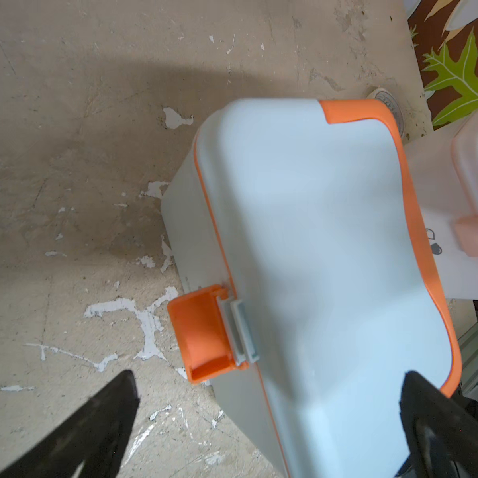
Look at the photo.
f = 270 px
The remaining forward travel before the fingers are even with the orange latch at [195, 309] is 5.3 centimeters.
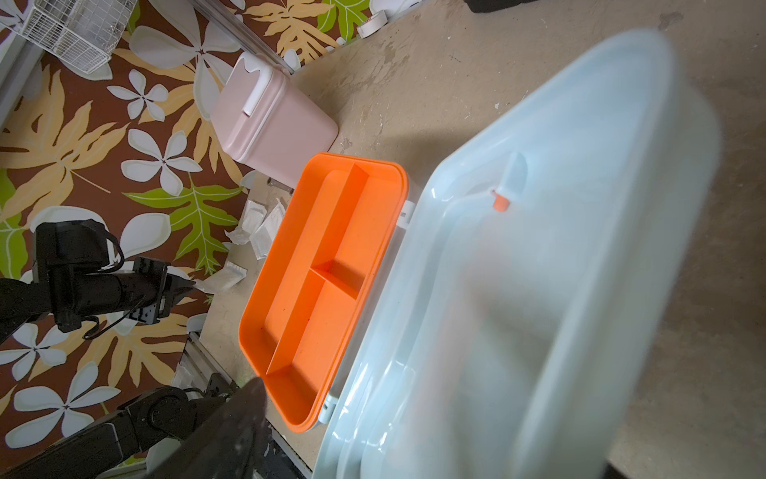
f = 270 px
The remaining forward travel before the fingers are even with the orange tray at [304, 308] is 16.1 centimeters.
